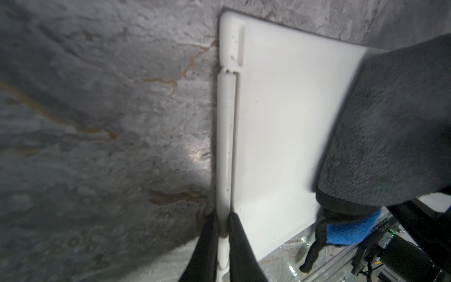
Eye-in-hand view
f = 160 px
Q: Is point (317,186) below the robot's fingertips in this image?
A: No.
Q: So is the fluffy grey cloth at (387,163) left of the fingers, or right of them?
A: The fluffy grey cloth at (387,163)? right.
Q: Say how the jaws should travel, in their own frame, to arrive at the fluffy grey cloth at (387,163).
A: It's 11.0 cm to the right, 2.4 cm up and 2.4 cm forward.
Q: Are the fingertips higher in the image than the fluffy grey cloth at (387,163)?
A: No.
